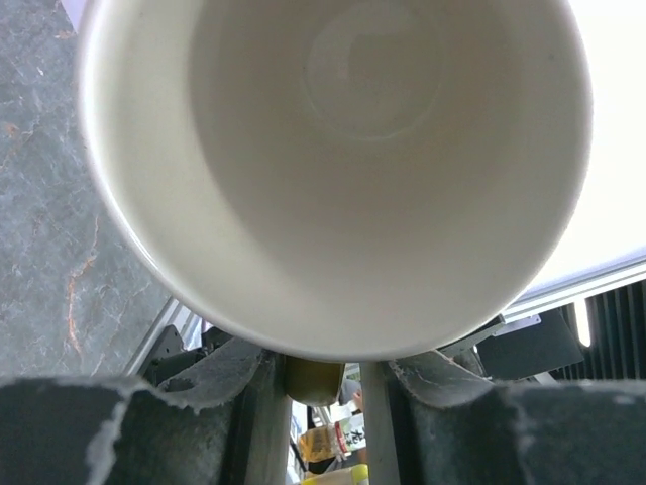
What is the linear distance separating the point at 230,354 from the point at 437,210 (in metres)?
0.055

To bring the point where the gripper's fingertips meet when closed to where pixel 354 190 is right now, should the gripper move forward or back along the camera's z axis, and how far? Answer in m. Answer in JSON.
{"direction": "back", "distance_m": 0.040}

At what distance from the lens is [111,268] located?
1.703 feet

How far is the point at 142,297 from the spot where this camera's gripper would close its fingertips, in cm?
48.1

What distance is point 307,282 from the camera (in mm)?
92

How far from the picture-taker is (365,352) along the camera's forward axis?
8.1cm

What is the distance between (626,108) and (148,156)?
0.888 metres

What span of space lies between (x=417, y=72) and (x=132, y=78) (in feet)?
0.210

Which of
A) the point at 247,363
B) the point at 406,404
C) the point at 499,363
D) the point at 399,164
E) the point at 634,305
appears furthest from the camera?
the point at 634,305

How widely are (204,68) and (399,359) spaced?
0.075m

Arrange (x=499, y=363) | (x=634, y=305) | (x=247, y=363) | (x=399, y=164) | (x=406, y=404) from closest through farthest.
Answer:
(x=406, y=404)
(x=247, y=363)
(x=399, y=164)
(x=499, y=363)
(x=634, y=305)

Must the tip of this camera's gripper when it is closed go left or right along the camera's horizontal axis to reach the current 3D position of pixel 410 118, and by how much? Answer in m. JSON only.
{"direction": "right", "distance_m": 0.021}

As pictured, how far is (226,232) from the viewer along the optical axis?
0.093 meters

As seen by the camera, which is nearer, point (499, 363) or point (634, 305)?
point (499, 363)

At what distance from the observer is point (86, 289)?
0.460 metres

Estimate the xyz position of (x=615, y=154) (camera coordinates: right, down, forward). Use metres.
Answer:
(0.527, -0.159, 0.771)

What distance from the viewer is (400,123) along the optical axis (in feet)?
0.366

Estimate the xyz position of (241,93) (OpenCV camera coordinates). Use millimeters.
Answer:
(-20, -36, 106)

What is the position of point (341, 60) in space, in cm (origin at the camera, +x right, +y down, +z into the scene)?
(0.5, -4.7, 11.1)

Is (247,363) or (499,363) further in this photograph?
(499,363)

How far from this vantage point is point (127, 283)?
545 millimetres

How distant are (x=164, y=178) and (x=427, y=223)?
5.6cm

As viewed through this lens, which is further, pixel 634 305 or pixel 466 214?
pixel 634 305

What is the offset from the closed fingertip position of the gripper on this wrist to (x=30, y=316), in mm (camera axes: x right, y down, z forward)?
(-250, 44, 223)

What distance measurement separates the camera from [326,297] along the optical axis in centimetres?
8.9

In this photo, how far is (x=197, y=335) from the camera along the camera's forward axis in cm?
68.6
